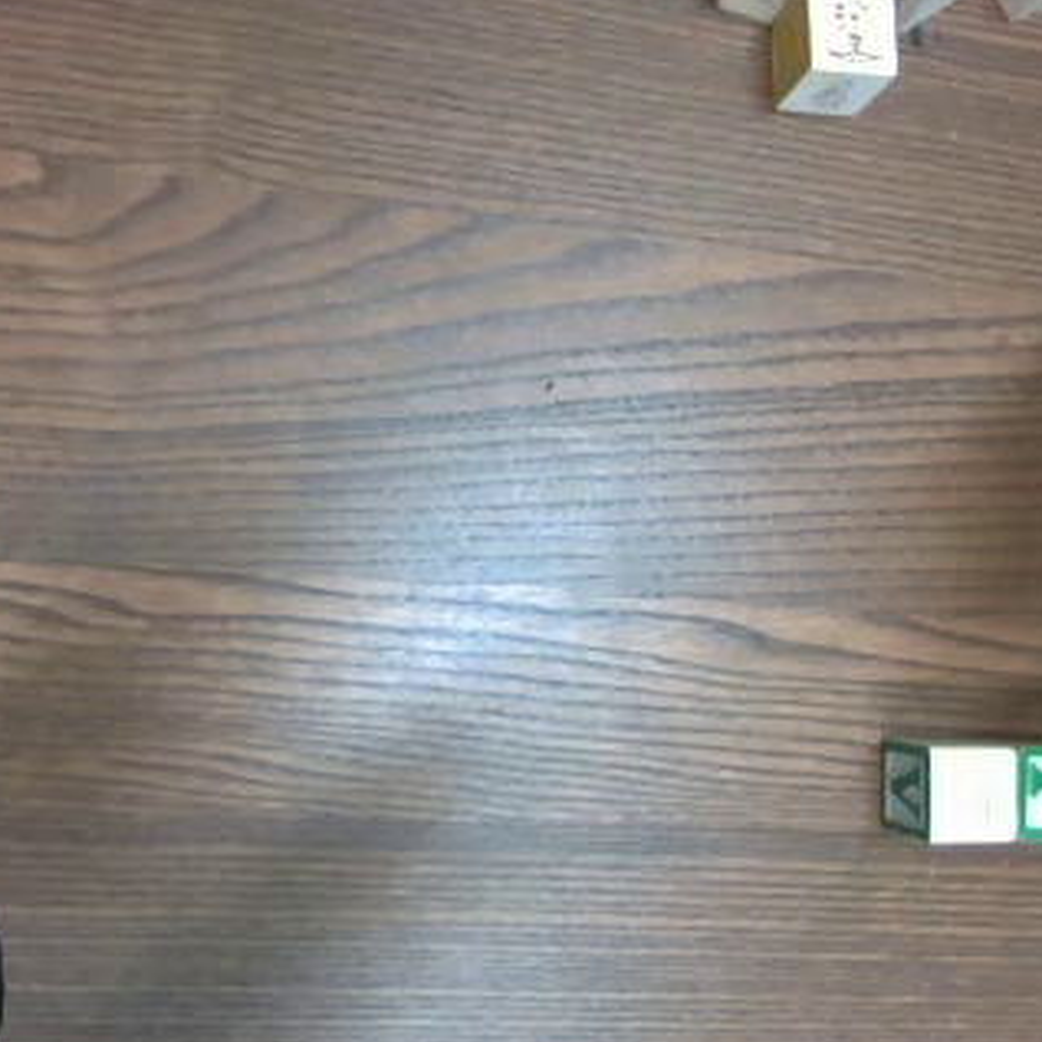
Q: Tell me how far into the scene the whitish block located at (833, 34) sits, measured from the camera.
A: The distance from the camera to the whitish block located at (833, 34) is 34.2 cm.
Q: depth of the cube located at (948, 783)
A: Relative to the camera, the cube located at (948, 783) sits at a depth of 33.2 cm.
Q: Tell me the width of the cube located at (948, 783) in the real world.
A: The cube located at (948, 783) measures 4.0 cm across.
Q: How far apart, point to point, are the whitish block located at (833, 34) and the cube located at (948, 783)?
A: The estimated distance from the cube located at (948, 783) to the whitish block located at (833, 34) is 24.2 cm.
